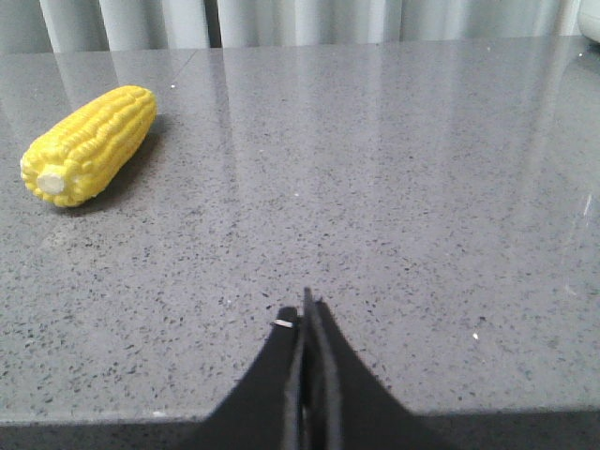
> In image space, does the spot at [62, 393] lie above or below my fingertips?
In the frame, the spot at [62, 393] is below the fingertips.
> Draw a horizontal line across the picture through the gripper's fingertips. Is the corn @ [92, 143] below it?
No.
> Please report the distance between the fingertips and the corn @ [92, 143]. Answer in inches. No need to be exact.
Something like 9 in.
